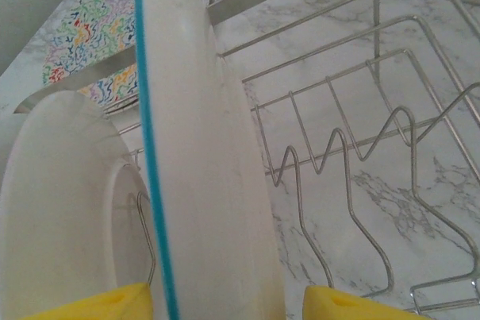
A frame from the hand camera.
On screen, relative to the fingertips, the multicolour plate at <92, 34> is higher.
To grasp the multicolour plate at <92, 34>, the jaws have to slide left.
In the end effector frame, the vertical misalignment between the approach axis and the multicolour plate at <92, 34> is 7.6 cm up.
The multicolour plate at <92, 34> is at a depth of 42.2 cm.
